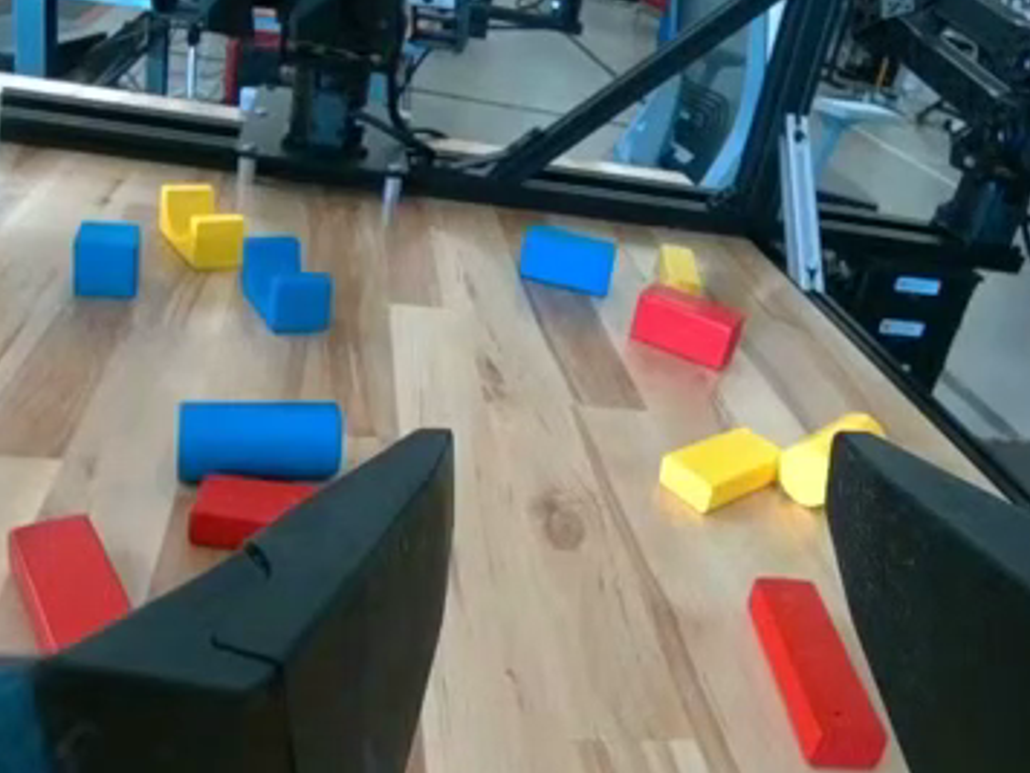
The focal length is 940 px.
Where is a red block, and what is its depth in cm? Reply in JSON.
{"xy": [840, 728], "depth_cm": 30.5}
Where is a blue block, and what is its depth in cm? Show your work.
Position in the image: (562, 259)
Edge pixels: (521, 248), (611, 270)
Span in the image = sqrt((611 - 521)**2 + (270 - 248)**2) = 93 px
Physical span ~ 6.3 cm
Depth = focal length * physical span / span in the image = 940 * 6.3 / 93 = 63.7 cm
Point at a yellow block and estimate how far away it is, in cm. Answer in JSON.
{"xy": [724, 467], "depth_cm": 43.7}
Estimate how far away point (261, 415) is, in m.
0.38
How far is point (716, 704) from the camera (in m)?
0.32
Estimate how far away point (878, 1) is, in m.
1.04
